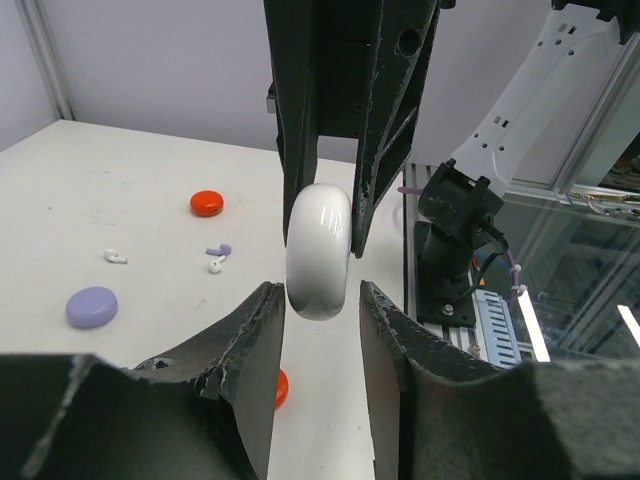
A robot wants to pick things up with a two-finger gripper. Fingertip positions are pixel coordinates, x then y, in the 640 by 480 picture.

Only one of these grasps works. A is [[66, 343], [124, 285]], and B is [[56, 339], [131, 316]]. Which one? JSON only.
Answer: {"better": "A", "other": "slips"}

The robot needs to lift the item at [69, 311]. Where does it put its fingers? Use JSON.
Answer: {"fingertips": [[58, 324], [126, 298]]}

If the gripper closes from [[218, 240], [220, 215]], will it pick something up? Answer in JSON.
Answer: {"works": false, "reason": "misses"}

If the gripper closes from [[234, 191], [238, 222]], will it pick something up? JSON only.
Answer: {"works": false, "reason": "misses"}

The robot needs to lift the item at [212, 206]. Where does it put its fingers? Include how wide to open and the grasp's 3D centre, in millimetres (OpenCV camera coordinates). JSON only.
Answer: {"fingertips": [[179, 203], [236, 203]], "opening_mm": 86, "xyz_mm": [-172, -62, 602]}

